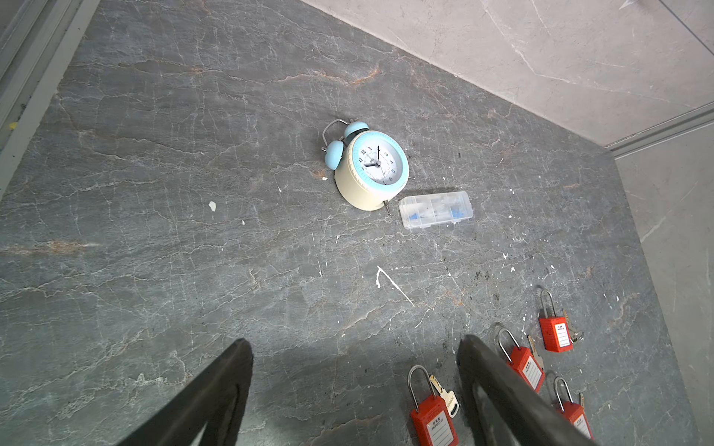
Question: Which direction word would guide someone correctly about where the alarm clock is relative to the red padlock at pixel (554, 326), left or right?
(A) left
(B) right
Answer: (A) left

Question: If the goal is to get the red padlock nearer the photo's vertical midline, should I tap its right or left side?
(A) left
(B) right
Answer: (B) right

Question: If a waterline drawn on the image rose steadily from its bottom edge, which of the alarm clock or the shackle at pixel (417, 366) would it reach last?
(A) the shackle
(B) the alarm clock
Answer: (B) the alarm clock

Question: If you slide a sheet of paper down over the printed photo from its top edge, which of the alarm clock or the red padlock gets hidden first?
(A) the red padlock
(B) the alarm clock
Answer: (B) the alarm clock

